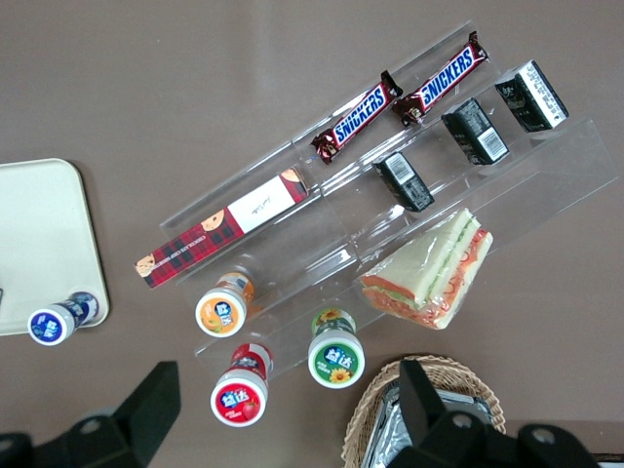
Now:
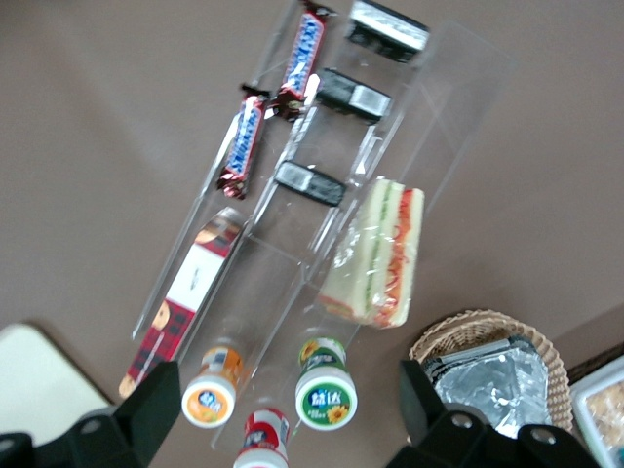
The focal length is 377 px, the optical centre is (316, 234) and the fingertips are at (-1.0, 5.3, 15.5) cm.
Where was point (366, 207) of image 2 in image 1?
[449, 224]
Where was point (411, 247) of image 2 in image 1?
[471, 275]
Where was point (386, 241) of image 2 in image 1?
[456, 258]
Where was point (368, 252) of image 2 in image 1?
[440, 259]
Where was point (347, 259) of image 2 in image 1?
[418, 256]
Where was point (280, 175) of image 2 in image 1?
[388, 162]
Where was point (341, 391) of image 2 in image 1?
[355, 359]
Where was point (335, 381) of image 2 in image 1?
[355, 348]
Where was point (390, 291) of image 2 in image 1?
[445, 298]
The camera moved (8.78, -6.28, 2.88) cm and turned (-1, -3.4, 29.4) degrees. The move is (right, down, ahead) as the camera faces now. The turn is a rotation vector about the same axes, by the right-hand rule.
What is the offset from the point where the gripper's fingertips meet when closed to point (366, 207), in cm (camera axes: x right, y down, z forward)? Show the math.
Match in image 1: (449, 224)
Lens distortion: small
Without the rotation = (449, 224) rotated by (1, 3.4, -29.4) degrees = (450, 146)
Shift in x = 450 - 366 = 84 px
Pixels from centre = 450 - 316 = 134 px
Depth = (focal length * move right - pixels from centre * move ahead) / shift = (377 * 8.78 - 134 * 2.88) / 84 = (3310.06 - 385.92) / 84 = 2924.14 / 84 = 34.8 cm
Right of the camera = (x - centre x) * depth / focal length = (366 - 316) * 34.8 / 377 = 4.6 cm
Down from the camera = (y - centre y) * depth / focal length = (207 - 234) * 34.8 / 377 = -2.5 cm
Offset = (right, down, depth) - fingertips = (4.6, -2.5, 34.8) - (-1.0, 5.3, 15.5) = (5.6, -7.8, 19.3) cm
Between the fingers? no
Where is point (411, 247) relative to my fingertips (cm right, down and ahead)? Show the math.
Match in image 1: (471, 275)
Lens distortion: small
Without the rotation = (471, 275) rotated by (1, 3.4, -29.4) degrees = (495, 180)
Shift in x = 495 - 411 = 84 px
Pixels from centre = 495 - 316 = 179 px
Depth = (focal length * move right - pixels from centre * move ahead) / shift = (377 * 8.78 - 179 * 2.88) / 84 = (3310.06 - 515.52) / 84 = 2794.54 / 84 = 33.3 cm
Right of the camera = (x - centre x) * depth / focal length = (411 - 316) * 33.3 / 377 = 8.4 cm
Down from the camera = (y - centre y) * depth / focal length = (247 - 234) * 33.3 / 377 = 1.1 cm
Offset = (right, down, depth) - fingertips = (8.4, 1.1, 33.3) - (-1.0, 5.3, 15.5) = (9.4, -4.2, 17.8) cm
Between the fingers? no
